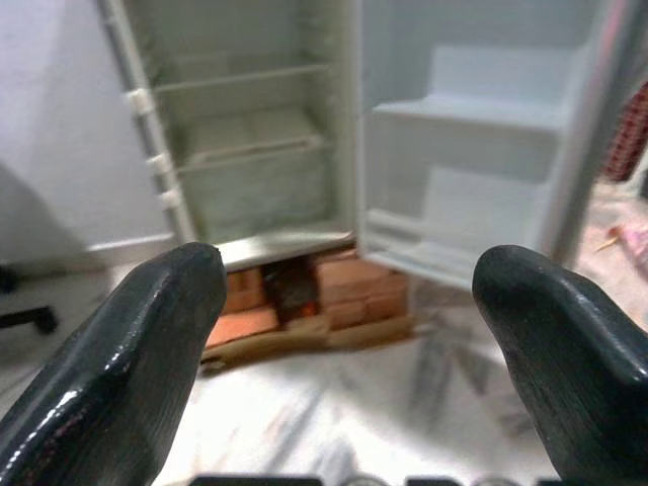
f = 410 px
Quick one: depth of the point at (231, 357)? 1034 mm
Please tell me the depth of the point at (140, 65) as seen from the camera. 759 mm
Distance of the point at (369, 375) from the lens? 1002 mm
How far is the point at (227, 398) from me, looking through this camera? 980 mm
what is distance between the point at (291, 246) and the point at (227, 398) 393 mm
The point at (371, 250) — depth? 901 mm
